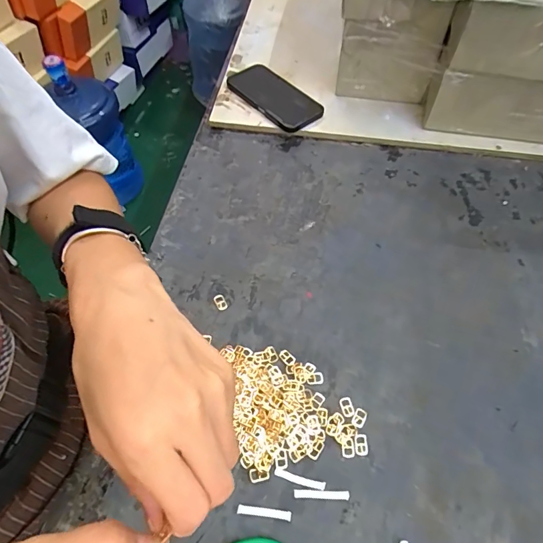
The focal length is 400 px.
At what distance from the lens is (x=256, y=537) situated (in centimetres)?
34.9

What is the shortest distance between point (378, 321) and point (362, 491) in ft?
0.584

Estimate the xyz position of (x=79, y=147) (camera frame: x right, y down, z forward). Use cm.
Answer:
(-14.9, -9.6, 31.0)

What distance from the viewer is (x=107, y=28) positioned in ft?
4.861

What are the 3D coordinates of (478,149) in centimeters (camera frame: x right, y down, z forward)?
(31.1, -18.3, 60.1)

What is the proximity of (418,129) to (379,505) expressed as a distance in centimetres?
51.3

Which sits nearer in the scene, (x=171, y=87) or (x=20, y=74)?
(x=20, y=74)

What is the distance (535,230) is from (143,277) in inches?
20.50

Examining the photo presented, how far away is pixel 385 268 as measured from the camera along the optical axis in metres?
0.504

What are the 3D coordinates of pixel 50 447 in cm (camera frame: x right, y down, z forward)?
(-18.8, 15.0, 34.3)

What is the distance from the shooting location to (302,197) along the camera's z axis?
57.0 centimetres

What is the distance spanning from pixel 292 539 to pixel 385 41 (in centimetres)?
62.6

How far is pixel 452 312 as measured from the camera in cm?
46.9

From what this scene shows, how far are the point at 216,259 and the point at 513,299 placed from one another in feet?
1.188

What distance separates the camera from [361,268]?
0.504 meters

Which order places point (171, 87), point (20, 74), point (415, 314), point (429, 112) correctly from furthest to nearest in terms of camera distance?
point (171, 87) → point (429, 112) → point (415, 314) → point (20, 74)

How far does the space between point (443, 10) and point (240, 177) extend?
1.154 ft

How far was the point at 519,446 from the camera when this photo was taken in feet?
1.297

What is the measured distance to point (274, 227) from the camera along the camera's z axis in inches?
21.28

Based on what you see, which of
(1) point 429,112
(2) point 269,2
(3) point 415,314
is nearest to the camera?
(3) point 415,314

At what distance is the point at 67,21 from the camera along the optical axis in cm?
125.1

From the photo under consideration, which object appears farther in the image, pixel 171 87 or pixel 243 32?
pixel 171 87

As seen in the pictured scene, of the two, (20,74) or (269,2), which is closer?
(20,74)
